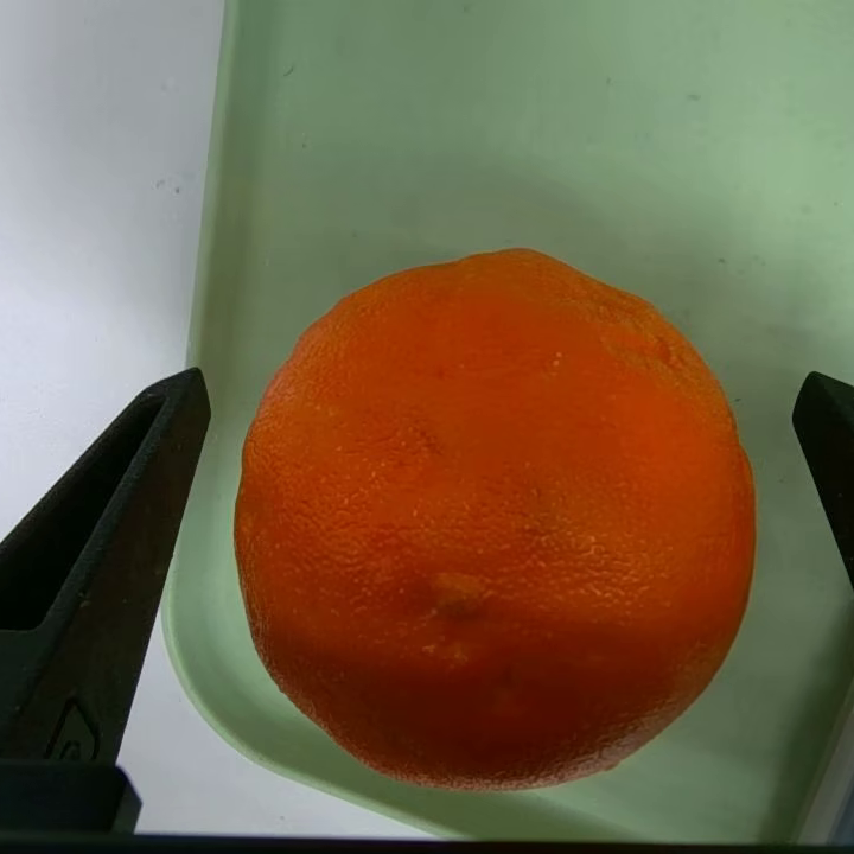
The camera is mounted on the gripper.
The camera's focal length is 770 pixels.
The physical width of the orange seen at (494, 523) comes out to 0.062 meters.
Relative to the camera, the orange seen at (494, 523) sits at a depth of 0.079 meters.
